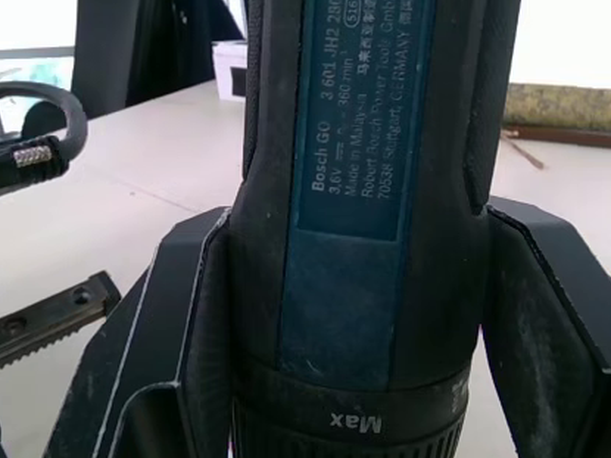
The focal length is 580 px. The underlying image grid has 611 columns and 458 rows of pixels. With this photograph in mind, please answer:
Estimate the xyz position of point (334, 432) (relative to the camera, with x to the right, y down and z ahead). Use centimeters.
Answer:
(0.4, 2.7, 8.0)

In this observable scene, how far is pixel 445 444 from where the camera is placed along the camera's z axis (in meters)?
0.087

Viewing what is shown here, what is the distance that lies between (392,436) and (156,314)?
37mm

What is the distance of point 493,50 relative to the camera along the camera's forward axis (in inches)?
2.74

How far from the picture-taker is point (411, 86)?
0.222 feet

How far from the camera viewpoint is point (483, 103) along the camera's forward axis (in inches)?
2.82

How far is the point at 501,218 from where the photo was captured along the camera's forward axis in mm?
79

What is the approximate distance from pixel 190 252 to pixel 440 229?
32 mm

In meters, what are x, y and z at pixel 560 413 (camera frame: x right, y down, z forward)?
(0.027, 0.020, 0.064)

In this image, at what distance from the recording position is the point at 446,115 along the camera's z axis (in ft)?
0.227

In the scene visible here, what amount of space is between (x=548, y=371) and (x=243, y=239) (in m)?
0.040

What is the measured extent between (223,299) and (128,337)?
0.018 meters

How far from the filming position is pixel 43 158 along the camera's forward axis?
0.399 feet

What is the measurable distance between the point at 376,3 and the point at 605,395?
4.8cm

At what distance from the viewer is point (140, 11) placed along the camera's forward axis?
3.011 ft

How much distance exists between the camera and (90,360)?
0.063 metres

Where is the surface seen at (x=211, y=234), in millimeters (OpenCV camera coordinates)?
(-13, 1, 79)
